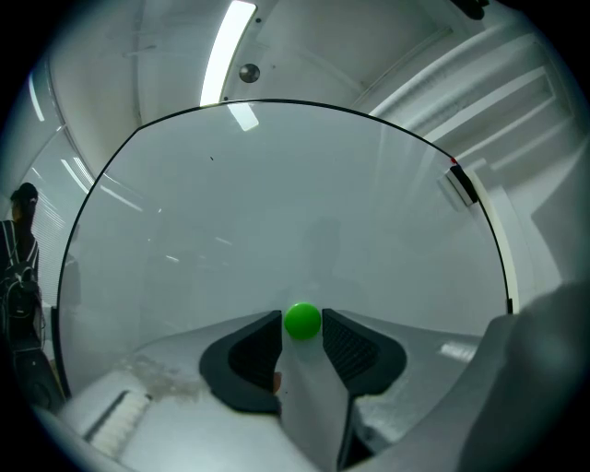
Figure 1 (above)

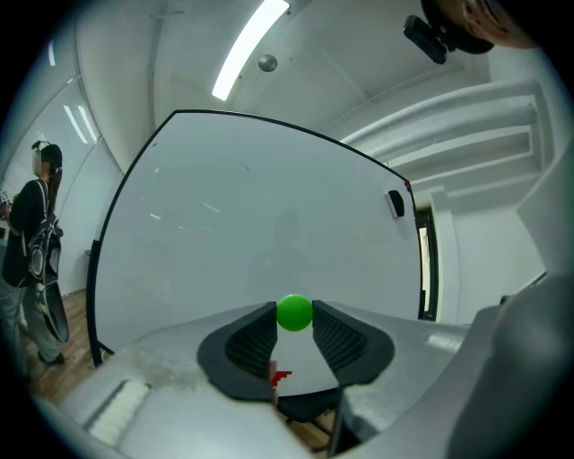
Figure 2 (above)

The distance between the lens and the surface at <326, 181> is 41.8 centimetres.
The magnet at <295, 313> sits 10.1 centimetres from the camera.
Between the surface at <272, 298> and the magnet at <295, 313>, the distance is 21.6 centimetres.
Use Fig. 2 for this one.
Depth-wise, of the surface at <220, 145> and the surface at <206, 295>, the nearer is the surface at <206, 295>.
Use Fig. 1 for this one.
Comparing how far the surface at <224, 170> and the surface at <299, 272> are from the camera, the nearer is the surface at <299, 272>.
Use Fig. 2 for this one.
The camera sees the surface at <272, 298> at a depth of 29.3 centimetres.
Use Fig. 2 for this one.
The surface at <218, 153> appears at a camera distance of 34.9 centimetres.
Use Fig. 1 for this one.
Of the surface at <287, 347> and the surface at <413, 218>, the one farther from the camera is the surface at <413, 218>.
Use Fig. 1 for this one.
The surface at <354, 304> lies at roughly 11.8 centimetres from the camera.
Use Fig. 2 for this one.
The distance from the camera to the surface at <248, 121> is 41.1 centimetres.
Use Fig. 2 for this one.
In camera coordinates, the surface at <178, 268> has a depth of 25.5 centimetres.
